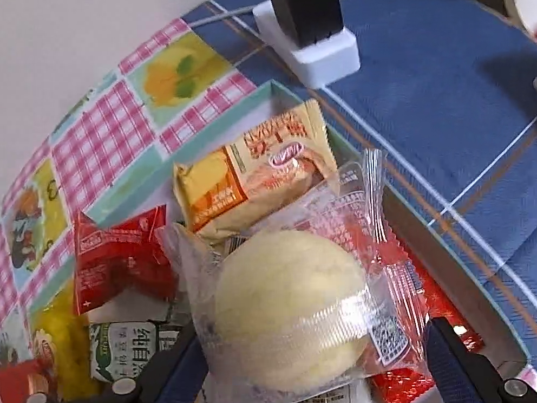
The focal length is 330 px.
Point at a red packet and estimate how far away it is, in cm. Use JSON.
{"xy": [119, 257], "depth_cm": 17.8}
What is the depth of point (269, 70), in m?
0.26
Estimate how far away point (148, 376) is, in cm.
7.6
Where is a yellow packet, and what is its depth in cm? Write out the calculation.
Position in the image: (248, 179)
Edges: (182, 210), (327, 140)
Size in pixels = √((327 − 182)² + (210 − 140)²) = 161 px
True size ≈ 8.7 cm
Depth = focal length × true size ÷ size in pixels = 330 × 8.7 ÷ 161 = 17.8 cm
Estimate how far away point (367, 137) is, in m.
0.22
